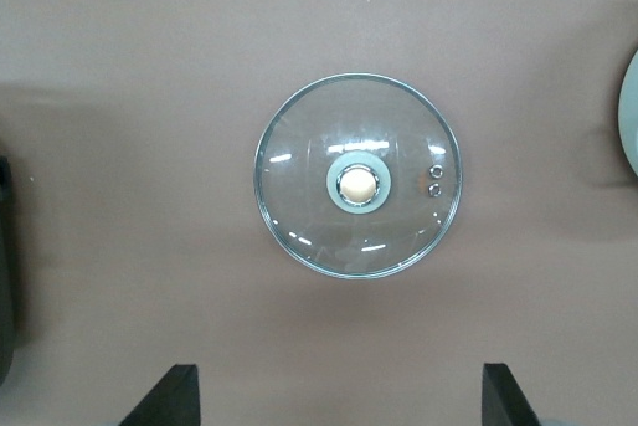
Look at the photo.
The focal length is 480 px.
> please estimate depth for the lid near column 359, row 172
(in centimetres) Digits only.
52.0
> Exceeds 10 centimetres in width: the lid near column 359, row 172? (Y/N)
Y
